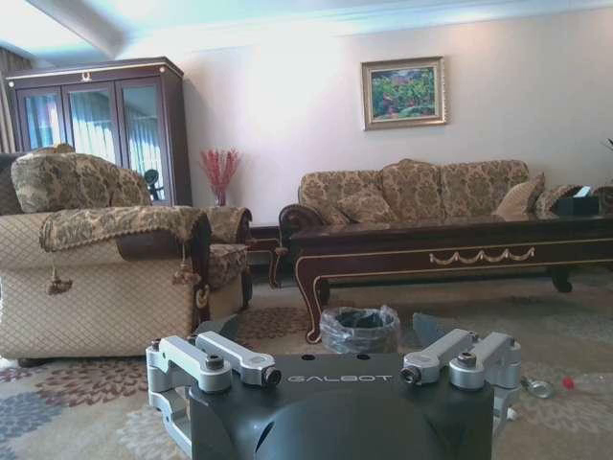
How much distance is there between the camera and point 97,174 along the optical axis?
198.1cm

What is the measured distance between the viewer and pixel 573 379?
1.207 m

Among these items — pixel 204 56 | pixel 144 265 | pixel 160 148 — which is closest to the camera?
pixel 144 265

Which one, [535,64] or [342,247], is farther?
[535,64]

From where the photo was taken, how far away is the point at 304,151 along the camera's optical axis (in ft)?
12.621

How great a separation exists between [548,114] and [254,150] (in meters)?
2.914

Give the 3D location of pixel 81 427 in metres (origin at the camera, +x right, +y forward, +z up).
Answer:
(-0.711, 1.169, -0.603)

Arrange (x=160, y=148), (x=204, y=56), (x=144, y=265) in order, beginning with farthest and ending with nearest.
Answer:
(x=204, y=56) > (x=160, y=148) > (x=144, y=265)

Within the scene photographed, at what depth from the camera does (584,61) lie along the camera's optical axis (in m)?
3.583

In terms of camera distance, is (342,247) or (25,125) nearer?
(342,247)

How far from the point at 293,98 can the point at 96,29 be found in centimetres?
201.7

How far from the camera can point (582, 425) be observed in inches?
39.88

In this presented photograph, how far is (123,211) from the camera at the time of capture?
4.727 ft

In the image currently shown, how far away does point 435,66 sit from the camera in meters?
3.675

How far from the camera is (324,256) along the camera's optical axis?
1753mm

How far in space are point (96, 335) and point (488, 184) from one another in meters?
3.215

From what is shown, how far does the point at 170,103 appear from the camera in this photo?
3565 millimetres

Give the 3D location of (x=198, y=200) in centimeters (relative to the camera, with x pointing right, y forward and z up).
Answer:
(-113.2, 387.3, 35.4)

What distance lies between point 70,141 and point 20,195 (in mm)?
2303

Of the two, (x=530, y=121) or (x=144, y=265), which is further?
(x=530, y=121)

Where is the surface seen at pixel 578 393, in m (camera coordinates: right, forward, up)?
(0.842, 1.169, -0.493)

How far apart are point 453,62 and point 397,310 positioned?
272.4 centimetres

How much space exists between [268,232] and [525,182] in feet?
7.036
